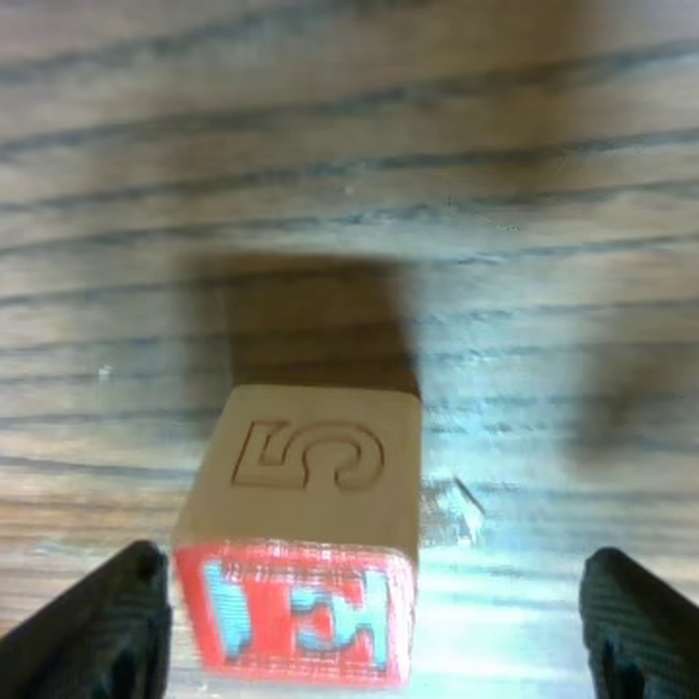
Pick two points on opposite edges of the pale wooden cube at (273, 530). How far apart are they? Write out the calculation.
Physical span: about 2.9 cm
Edges: (180, 525), (418, 540)
Span in the image = sqrt((418 - 180)^2 + (540 - 525)^2) = 238 px
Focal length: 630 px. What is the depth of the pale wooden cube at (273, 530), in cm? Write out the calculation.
Depth = focal length * physical span / span in the image = 630 * 2.9 / 238 = 7.7 cm
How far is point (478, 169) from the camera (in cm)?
7.7
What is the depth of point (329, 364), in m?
0.095
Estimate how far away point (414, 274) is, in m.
0.086
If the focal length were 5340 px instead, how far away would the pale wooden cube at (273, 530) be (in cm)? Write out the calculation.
Depth = focal length * physical span / span in the image = 5340 * 2.9 / 238 = 65.1 cm
